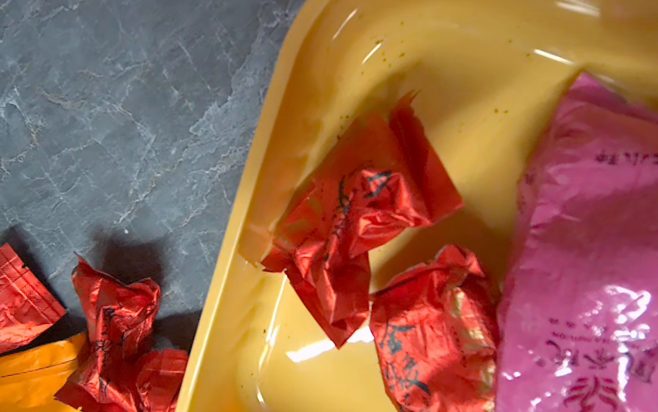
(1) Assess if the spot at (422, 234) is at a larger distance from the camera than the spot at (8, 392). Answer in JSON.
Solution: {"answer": false}
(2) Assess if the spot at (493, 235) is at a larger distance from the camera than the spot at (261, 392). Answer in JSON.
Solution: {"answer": false}
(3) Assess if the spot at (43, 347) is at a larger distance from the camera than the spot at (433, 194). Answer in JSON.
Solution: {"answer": true}
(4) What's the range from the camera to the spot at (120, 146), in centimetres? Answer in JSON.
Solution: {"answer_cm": 22.7}
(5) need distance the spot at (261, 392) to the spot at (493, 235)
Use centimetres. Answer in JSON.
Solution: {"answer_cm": 14.5}
